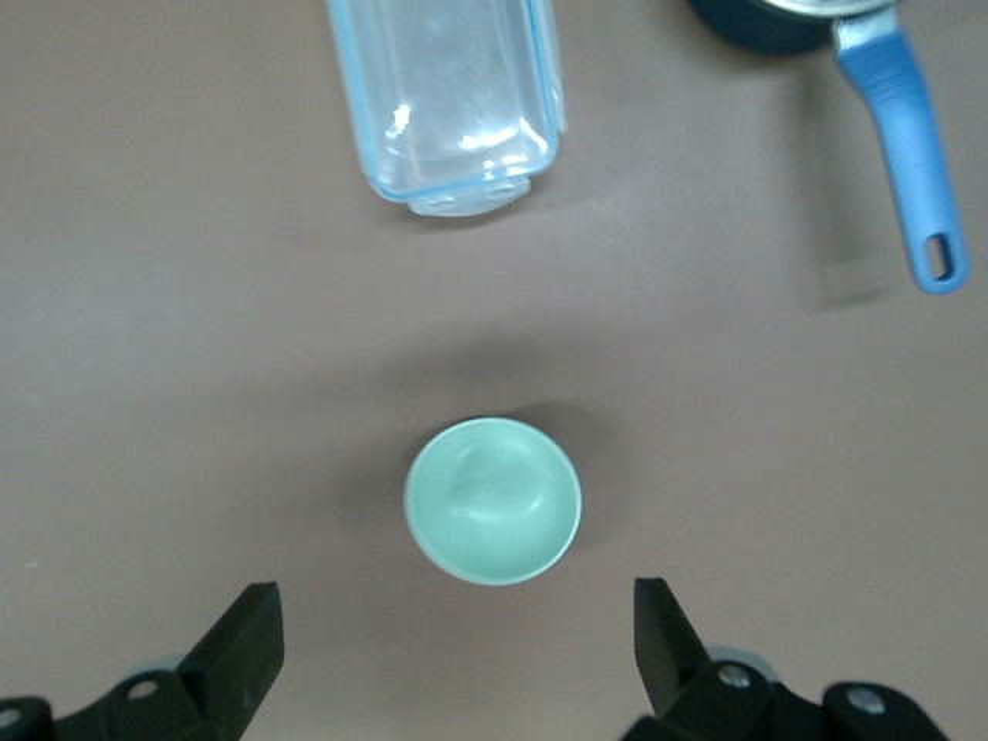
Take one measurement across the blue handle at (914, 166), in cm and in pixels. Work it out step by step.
Real size ~ 16.4 cm
Opposite edges: (870, 40), (957, 288)
Apparent size = sqrt((957 - 870)**2 + (288 - 40)**2) = 263 px
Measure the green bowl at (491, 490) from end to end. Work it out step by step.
Real size ~ 13.6 cm
Opposite edges: (405, 501), (579, 501)
Apparent size = 579 - 405 = 174 px
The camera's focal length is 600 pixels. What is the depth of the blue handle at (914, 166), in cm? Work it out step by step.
Depth = focal length * real size / apparent size = 600 * 16.4 / 263 = 37.4 cm
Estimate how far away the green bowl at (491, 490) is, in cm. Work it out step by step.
Depth = focal length * real size / apparent size = 600 * 13.6 / 174 = 46.9 cm
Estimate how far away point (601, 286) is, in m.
0.472
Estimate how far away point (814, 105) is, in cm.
43.4
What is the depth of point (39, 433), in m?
0.540
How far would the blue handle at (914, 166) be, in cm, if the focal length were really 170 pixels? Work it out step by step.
Depth = focal length * real size / apparent size = 170 * 16.4 / 263 = 10.6 cm
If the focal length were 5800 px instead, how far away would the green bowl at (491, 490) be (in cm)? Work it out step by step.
Depth = focal length * real size / apparent size = 5800 * 13.6 / 174 = 453.3 cm
